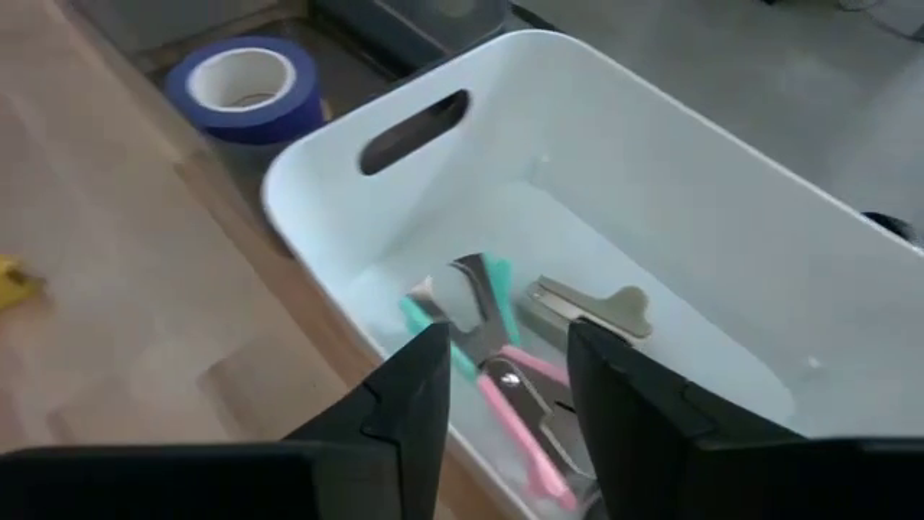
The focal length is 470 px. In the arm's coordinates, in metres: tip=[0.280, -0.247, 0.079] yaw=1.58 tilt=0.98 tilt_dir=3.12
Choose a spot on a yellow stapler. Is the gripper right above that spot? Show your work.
Yellow stapler: at (20, 283)
Where the gripper would land: (494, 422)
Error right in the picture ≈ -0.197 m
Error up in the picture ≈ 0.056 m
Picture right, in the arm's axes = (cos(yaw), sin(yaw)) = (cos(1.58), sin(1.58)) = (-0.009, 1.000)
Picture up, in the arm's axes = (-sin(yaw), cos(yaw)) = (-1.000, -0.009)
Move = error right * picture right + error up * picture up = -0.197 * (-0.009, 1.000) + 0.056 * (-1.000, -0.009) = (-0.054, -0.198) m
Target = tip + move = (0.280, -0.247) + (-0.054, -0.198) = (0.226, -0.445) m
Length of the move = sqrt((-0.054)^2 + (-0.198)^2) = 0.205 m
Lined up (within 0.02 m)? 0.205 >= 0.02, so no
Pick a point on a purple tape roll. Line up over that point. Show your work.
Purple tape roll: at (241, 85)
Where the gripper would land: (494, 422)
Error right in the picture ≈ -0.118 m
Error up in the picture ≈ 0.144 m
Picture right, in the arm's axes = (cos(yaw), sin(yaw)) = (cos(1.58), sin(1.58)) = (-0.009, 1.000)
Picture up, in the arm's axes = (-sin(yaw), cos(yaw)) = (-1.000, -0.009)
Move = error right * picture right + error up * picture up = -0.118 * (-0.009, 1.000) + 0.144 * (-1.000, -0.009) = (-0.143, -0.119) m
Target = tip + move = (0.280, -0.247) + (-0.143, -0.119) = (0.137, -0.366) m
Length of the move = sqrt((-0.143)^2 + (-0.119)^2) = 0.186 m
Lined up already (within 0.02 m)? 0.186 >= 0.02, so no
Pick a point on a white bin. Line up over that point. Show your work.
White bin: at (582, 179)
Where the gripper would land: (494, 422)
Error right in the picture ≈ 0.045 m
Error up in the picture ≈ 0.115 m
Picture right, in the arm's axes = (cos(yaw), sin(yaw)) = (cos(1.58), sin(1.58)) = (-0.009, 1.000)
Picture up, in the arm's axes = (-sin(yaw), cos(yaw)) = (-1.000, -0.009)
Move = error right * picture right + error up * picture up = 0.045 * (-0.009, 1.000) + 0.115 * (-1.000, -0.009) = (-0.115, 0.044) m
Target = tip + move = (0.280, -0.247) + (-0.115, 0.044) = (0.165, -0.203) m
Length of the move = sqrt((-0.115)^2 + 0.044^2) = 0.123 m
Lined up already (within 0.02 m)? 0.123 >= 0.02, so no
